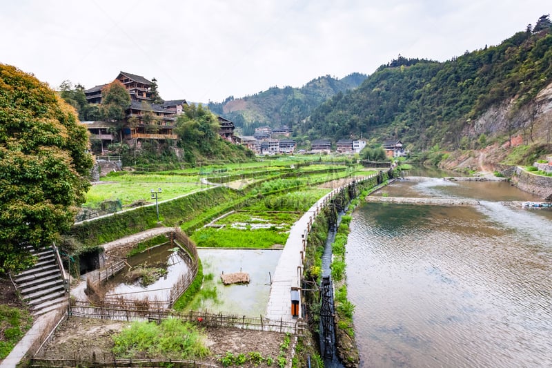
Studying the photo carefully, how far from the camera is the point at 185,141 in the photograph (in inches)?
2103

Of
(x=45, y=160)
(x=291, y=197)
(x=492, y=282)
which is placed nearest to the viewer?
(x=45, y=160)

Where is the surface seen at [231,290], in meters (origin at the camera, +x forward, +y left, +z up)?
(14.31, 2.08, -4.95)

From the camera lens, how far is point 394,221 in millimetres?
30266

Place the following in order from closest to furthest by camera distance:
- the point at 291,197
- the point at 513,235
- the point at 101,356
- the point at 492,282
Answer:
the point at 101,356
the point at 492,282
the point at 513,235
the point at 291,197

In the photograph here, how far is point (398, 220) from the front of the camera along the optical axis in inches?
1200

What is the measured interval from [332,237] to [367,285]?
26.8ft

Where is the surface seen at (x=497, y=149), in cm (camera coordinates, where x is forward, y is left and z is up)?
(6831, -4922, 768)

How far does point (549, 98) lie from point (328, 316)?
77449mm

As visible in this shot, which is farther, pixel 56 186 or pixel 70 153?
pixel 70 153

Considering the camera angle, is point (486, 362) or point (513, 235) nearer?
point (486, 362)

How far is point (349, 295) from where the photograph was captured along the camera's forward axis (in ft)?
53.0

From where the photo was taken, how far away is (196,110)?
60.5 meters

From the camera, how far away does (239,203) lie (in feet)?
106

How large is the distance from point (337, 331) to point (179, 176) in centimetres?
3152

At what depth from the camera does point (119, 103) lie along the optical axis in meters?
43.1

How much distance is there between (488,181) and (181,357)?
62.7 meters

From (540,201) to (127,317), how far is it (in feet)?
151

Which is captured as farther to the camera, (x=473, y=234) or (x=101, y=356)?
(x=473, y=234)

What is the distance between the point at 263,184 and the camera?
40.5 meters

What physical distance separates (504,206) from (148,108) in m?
48.1

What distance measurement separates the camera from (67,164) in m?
11.5

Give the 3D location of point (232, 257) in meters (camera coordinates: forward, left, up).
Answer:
(18.66, 2.62, -4.49)
